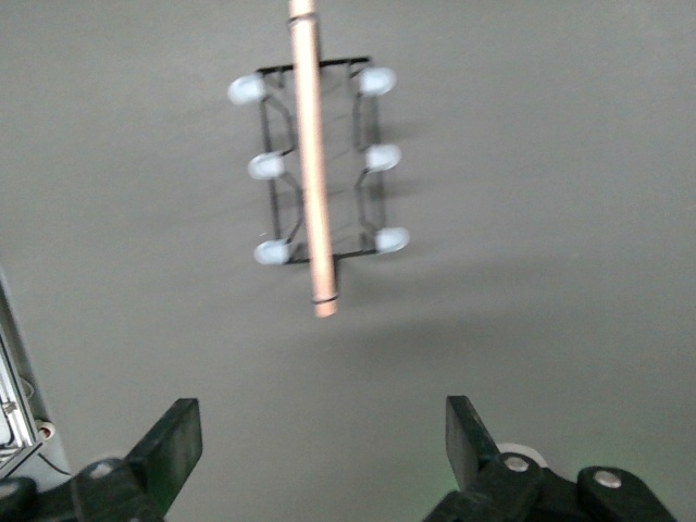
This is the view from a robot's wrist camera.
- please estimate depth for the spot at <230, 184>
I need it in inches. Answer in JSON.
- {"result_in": 20.0}
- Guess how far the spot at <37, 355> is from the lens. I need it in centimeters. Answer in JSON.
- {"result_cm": 54.7}
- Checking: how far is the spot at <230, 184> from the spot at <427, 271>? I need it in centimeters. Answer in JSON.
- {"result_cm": 26.8}
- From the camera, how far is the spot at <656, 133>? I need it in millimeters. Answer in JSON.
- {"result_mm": 510}
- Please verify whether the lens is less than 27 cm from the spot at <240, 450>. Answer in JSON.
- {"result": false}
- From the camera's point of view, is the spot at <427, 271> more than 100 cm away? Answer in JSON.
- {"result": false}
